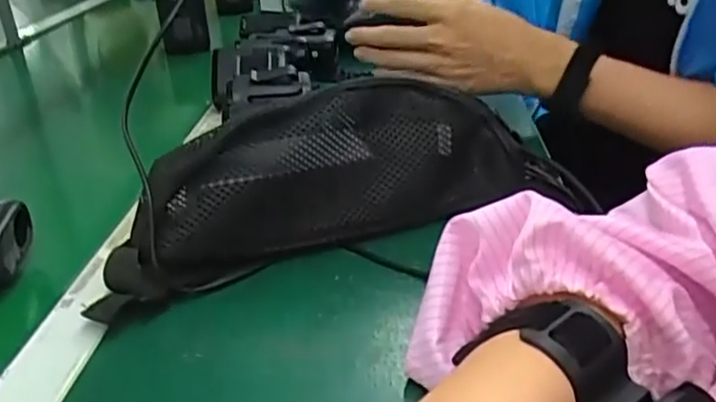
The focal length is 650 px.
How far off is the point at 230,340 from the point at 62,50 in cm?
133.9

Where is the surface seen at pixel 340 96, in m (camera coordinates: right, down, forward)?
(-0.011, -0.068, 0.426)

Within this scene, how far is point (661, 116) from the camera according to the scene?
23.96 inches

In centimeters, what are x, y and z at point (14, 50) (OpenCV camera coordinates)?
(-53.0, -23.3, 100.9)

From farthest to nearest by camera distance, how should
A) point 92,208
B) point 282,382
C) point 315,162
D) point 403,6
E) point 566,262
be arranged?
point 92,208 → point 403,6 → point 315,162 → point 282,382 → point 566,262

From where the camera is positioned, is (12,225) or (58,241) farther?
(58,241)

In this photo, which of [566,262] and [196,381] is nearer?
[566,262]

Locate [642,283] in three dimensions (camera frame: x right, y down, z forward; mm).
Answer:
(118, 34, 271)

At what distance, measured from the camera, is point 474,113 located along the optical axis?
460 millimetres

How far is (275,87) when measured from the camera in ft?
1.954

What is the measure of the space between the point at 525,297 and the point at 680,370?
2.68 inches

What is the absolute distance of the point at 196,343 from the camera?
360 millimetres

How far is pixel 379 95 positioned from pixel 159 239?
16.9 centimetres

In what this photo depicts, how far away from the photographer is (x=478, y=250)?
0.322 m

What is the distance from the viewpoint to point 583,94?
1.894 feet

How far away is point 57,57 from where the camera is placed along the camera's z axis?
1.507 metres

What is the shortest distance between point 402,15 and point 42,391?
395 millimetres

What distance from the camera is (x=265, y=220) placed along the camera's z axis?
421mm

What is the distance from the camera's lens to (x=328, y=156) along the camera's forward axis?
42.8cm

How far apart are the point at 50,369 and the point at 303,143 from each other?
192 mm

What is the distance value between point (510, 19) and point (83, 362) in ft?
1.445

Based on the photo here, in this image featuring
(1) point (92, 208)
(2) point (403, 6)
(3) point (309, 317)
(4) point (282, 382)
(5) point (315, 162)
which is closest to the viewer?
(4) point (282, 382)

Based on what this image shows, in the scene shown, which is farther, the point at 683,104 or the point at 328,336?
the point at 683,104
